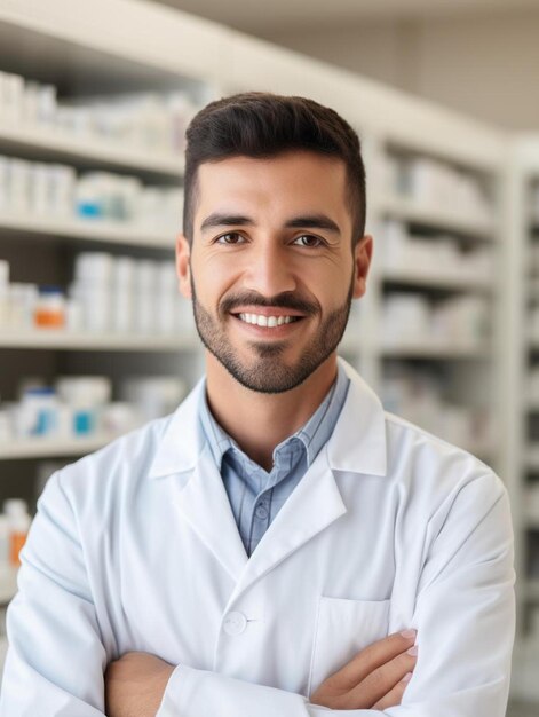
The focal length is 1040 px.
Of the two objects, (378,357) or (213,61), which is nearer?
(213,61)

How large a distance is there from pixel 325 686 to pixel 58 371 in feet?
7.00

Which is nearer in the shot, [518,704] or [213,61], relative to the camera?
[213,61]

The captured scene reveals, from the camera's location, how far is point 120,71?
11.3 feet

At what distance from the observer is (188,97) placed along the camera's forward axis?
3.65 meters

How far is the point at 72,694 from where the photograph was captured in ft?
5.05

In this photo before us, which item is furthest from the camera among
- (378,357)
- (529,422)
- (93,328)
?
(529,422)

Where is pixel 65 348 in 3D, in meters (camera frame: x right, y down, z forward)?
(-0.69, -0.03, 3.50)

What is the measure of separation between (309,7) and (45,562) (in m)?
5.12

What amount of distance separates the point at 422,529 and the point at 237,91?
2.47m

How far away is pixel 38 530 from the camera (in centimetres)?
167

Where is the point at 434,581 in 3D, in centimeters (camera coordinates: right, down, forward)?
(24, 33, 154)

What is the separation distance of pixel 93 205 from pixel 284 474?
1879 millimetres

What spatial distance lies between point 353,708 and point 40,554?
0.54 m

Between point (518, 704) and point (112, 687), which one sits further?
point (518, 704)

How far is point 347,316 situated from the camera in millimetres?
1671

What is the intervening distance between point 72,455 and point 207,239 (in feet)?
6.23

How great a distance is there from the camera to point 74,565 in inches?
64.3

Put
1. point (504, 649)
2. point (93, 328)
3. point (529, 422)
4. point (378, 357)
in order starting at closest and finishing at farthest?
1. point (504, 649)
2. point (93, 328)
3. point (378, 357)
4. point (529, 422)

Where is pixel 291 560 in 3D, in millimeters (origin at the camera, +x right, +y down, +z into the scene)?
(33, 311, 1597)

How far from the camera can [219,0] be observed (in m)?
5.93

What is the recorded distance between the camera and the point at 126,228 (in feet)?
11.2

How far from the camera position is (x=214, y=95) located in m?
3.60
